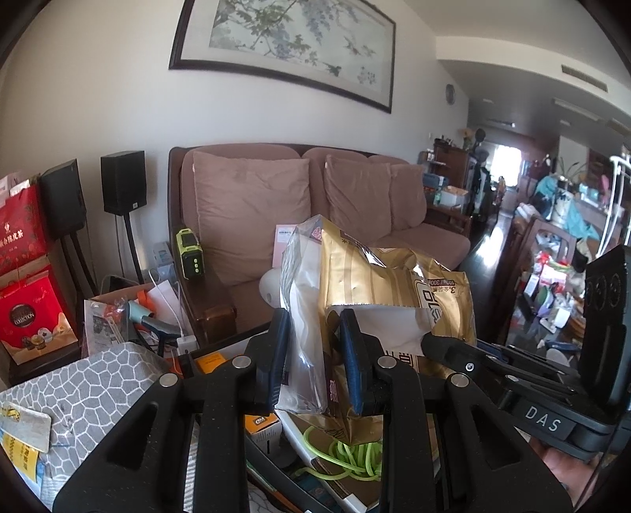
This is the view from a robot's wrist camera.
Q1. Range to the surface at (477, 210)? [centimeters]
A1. 318.3 cm

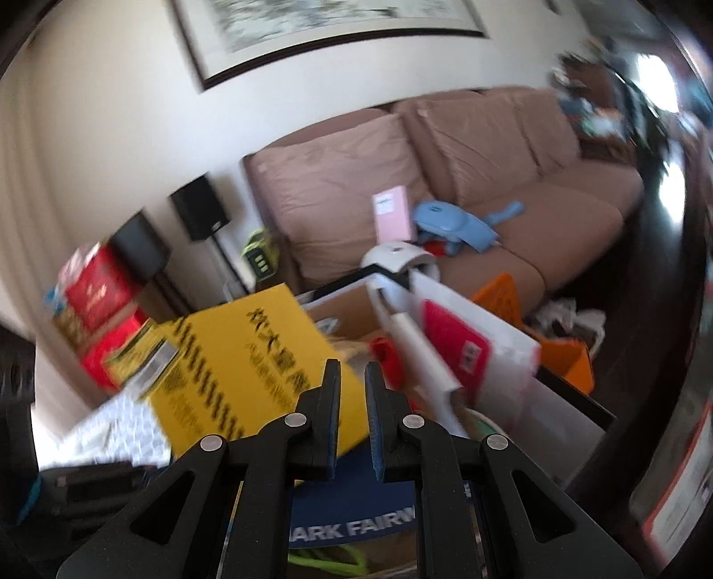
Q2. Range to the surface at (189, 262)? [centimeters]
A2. 107.7 cm

